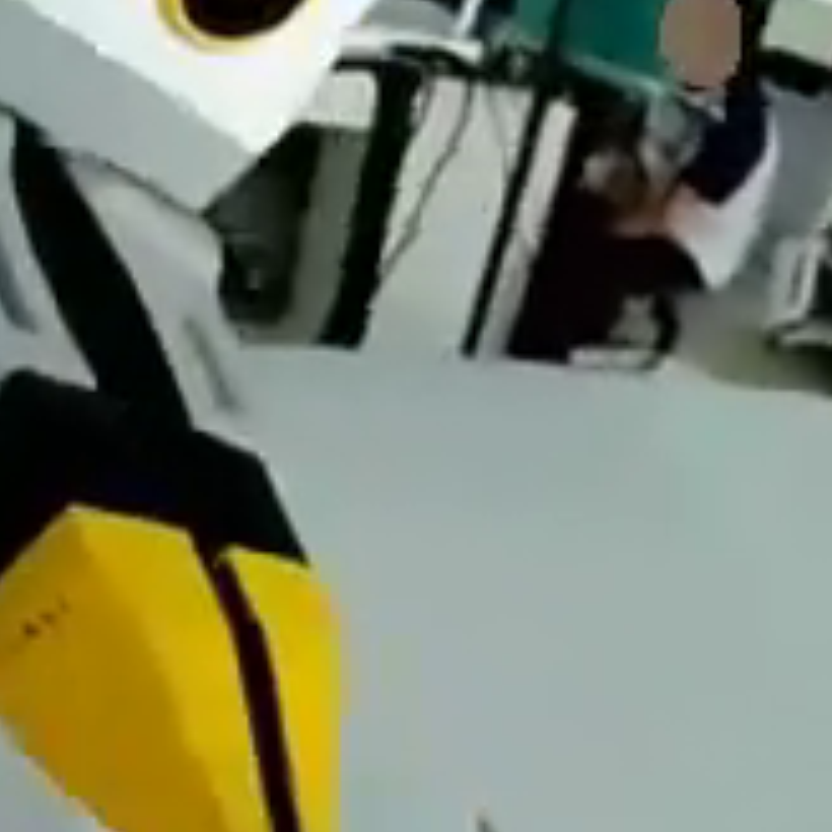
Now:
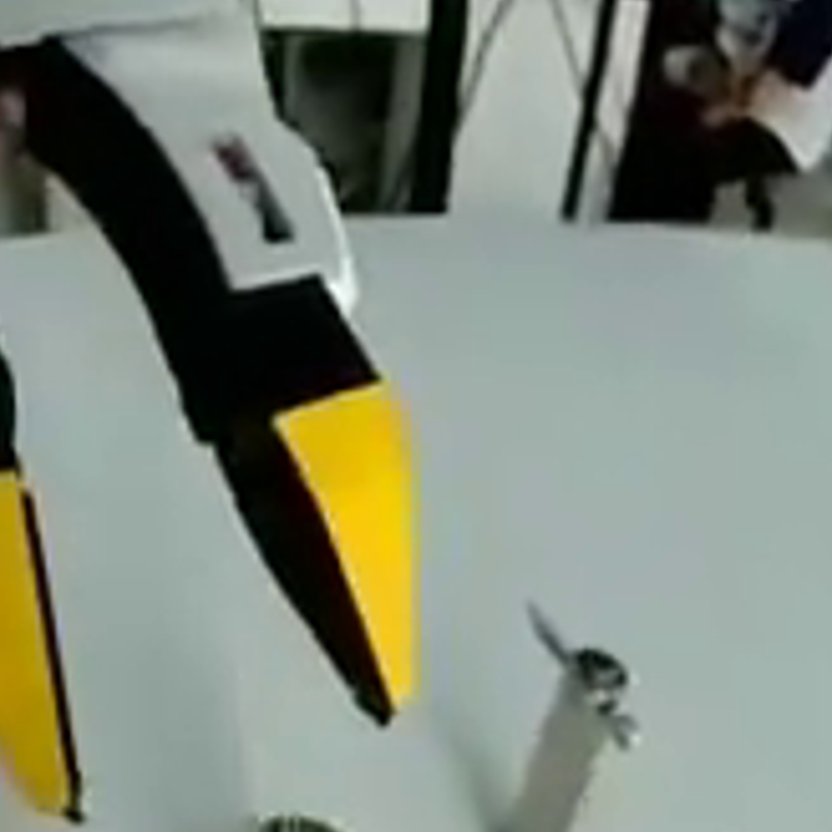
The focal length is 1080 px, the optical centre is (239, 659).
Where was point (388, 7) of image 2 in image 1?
[330, 107]
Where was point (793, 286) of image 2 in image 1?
[712, 438]
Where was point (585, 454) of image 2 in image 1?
[515, 621]
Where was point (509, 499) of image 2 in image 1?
[444, 669]
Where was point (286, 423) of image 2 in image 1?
moved
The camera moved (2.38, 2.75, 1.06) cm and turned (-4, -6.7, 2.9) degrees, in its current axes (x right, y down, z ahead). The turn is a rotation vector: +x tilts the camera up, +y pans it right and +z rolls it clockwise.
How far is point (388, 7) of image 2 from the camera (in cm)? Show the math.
Same point in image 1: (330, 107)
Lens distortion: too large to triangulate
Estimated depth ≈ 176.2 cm
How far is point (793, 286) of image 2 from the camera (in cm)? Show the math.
Same point in image 1: (712, 438)
Lens distortion: too large to triangulate
Estimated depth ≈ 55.8 cm
